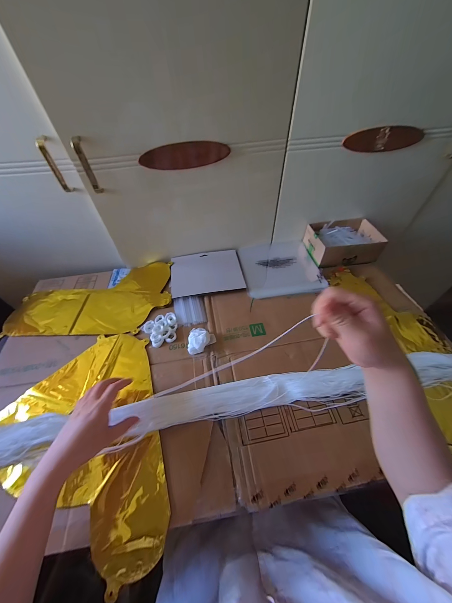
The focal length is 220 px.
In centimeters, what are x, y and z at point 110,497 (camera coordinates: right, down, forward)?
(-18.0, 30.6, 34.2)

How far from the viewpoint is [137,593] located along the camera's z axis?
58.1cm

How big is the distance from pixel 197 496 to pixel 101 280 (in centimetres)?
56.5

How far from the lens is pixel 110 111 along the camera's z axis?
0.572 meters

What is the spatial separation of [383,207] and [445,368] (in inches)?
26.17

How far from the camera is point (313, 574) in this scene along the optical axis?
0.275 m

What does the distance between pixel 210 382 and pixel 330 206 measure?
0.670 metres

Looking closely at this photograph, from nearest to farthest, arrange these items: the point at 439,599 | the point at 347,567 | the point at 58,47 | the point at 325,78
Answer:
the point at 439,599 → the point at 347,567 → the point at 58,47 → the point at 325,78

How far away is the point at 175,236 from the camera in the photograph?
0.685m

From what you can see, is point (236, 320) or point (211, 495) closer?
point (211, 495)

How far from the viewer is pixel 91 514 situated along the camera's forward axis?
1.054 ft

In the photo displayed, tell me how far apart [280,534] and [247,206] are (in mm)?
728

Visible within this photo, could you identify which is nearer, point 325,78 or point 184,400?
point 184,400

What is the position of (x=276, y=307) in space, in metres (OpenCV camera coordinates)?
(0.128, 0.014, 0.553)

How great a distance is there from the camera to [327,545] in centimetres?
35.1

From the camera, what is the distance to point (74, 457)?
282mm

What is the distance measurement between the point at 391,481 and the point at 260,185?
644mm

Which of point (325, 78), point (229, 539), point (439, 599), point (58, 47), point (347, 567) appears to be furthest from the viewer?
point (325, 78)

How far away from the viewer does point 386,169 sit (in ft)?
2.527

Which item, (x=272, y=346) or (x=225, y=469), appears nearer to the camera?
(x=225, y=469)

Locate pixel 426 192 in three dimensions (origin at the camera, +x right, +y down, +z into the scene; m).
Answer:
(0.637, -0.345, 0.695)

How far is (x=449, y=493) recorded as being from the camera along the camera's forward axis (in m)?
0.249

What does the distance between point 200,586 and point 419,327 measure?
656 mm
